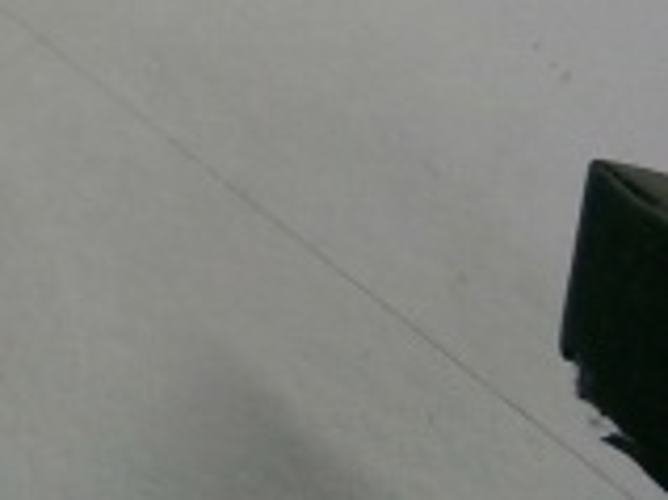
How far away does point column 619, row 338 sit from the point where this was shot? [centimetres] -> 9.7
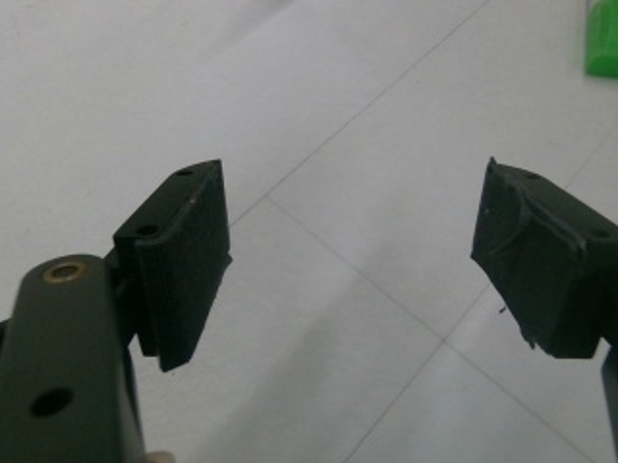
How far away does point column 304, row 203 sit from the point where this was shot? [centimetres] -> 17.9
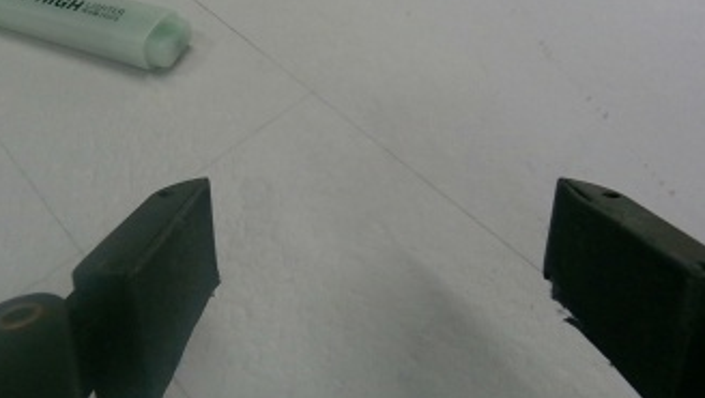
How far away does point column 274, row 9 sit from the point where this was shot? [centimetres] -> 19.4
